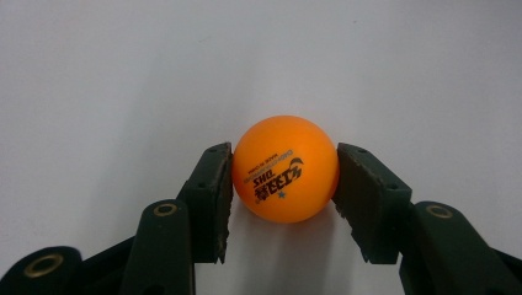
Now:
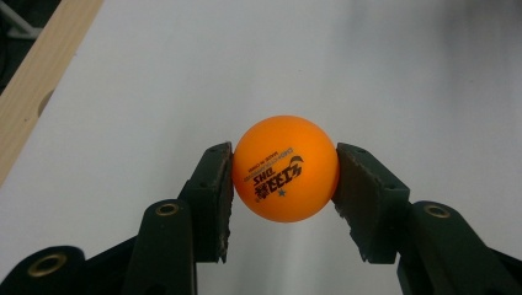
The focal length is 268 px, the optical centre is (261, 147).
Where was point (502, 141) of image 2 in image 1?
out of view
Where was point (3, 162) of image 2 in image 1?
out of view
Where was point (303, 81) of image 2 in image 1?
[359, 39]
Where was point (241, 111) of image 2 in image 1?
[263, 80]
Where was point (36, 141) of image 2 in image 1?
out of view
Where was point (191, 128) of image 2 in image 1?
[182, 103]
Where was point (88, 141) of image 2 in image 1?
[14, 119]
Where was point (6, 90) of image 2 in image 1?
out of view
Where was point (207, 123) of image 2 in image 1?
[208, 97]
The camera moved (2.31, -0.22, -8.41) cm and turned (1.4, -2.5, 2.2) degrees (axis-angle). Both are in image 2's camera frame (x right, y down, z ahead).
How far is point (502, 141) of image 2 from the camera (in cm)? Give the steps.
Match in image 1: out of view, so can't triangulate
Depth by eye ≈ 19.1 cm
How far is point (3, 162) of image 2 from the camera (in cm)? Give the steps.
Match in image 1: out of view, so can't triangulate
Depth by eye ≈ 26.7 cm
